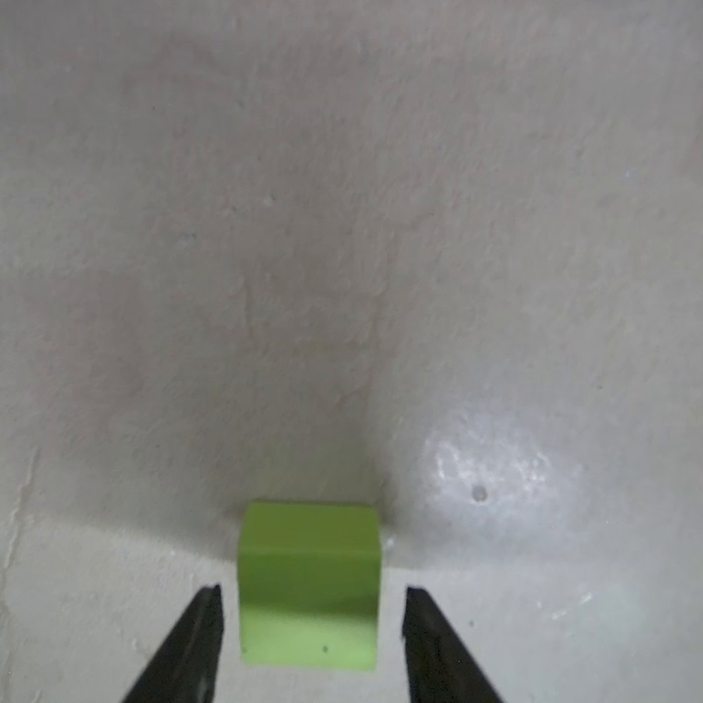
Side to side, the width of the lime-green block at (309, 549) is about 1.1 in.
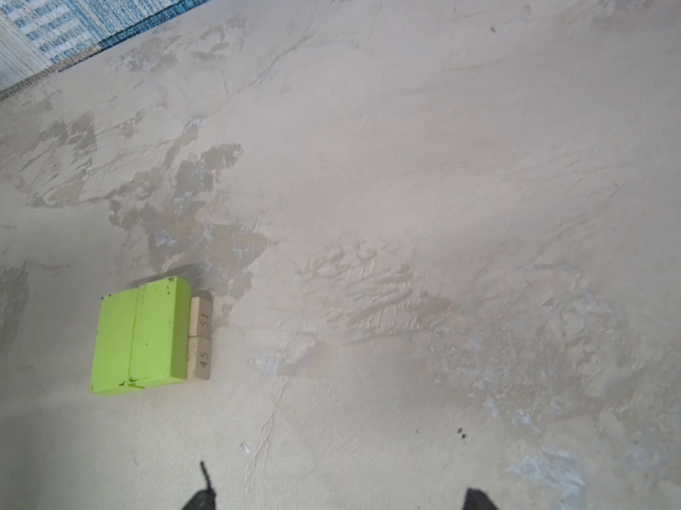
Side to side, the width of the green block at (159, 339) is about 1.3 in.
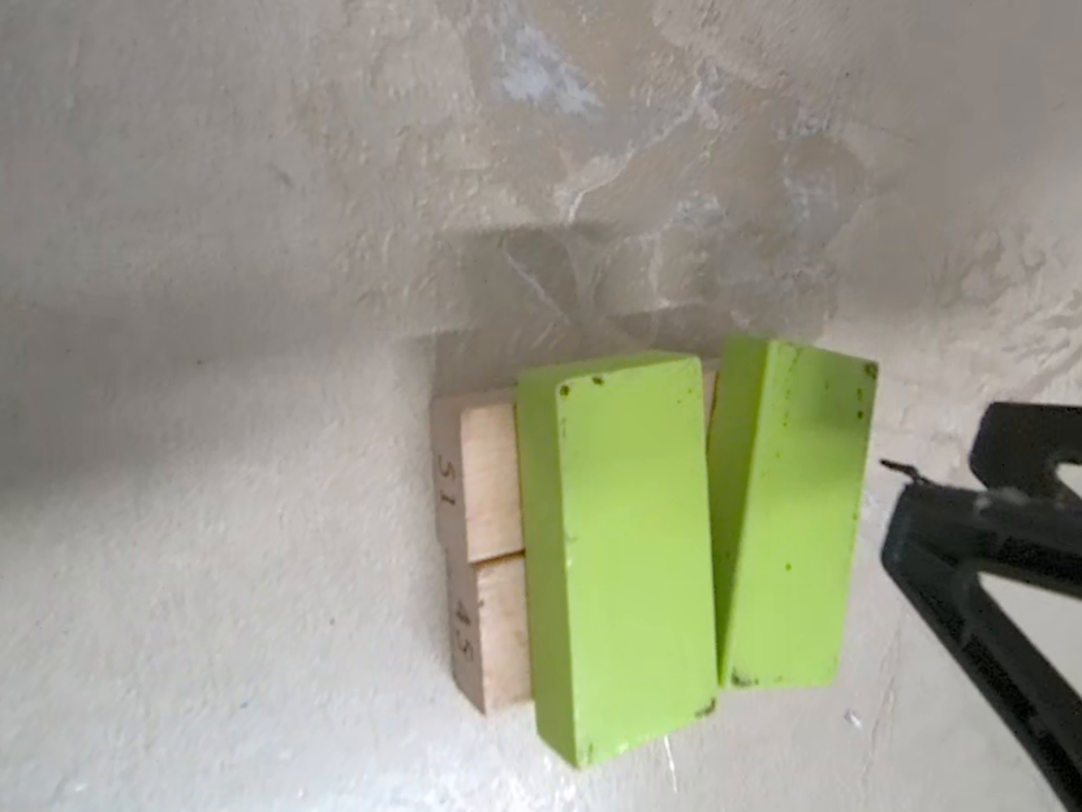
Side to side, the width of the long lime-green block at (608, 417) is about 1.3 in.
